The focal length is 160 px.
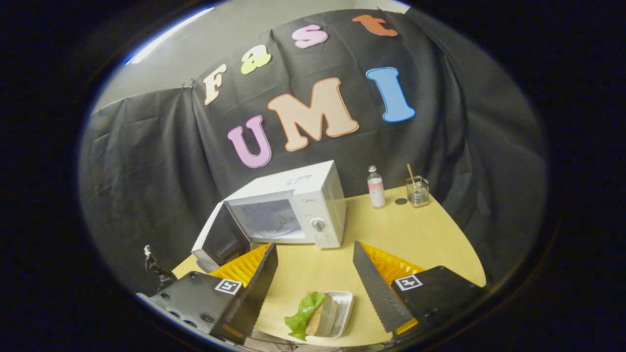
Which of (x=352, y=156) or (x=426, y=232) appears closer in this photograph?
(x=426, y=232)

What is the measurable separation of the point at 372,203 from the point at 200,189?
1.11 m

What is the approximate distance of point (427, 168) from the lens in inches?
25.51

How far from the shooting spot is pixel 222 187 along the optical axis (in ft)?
3.28

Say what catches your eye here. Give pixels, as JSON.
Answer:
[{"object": "lettuce sandwich", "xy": [307, 320]}]

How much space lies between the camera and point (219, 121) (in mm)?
801

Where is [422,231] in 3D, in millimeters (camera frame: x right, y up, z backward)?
(350, -186, -402)

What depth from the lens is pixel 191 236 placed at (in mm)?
778

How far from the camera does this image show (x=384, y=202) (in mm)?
636

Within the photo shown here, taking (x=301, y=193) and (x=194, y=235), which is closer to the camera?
(x=301, y=193)

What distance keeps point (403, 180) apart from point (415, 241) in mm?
417

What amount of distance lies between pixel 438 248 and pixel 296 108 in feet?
2.67

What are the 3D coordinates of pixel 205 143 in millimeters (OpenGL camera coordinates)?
(-760, 292, -894)

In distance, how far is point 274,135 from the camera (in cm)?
74.3

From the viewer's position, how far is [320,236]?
0.46 metres

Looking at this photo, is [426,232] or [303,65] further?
[303,65]

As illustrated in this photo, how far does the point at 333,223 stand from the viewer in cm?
43.4

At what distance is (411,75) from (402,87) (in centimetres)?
10.5
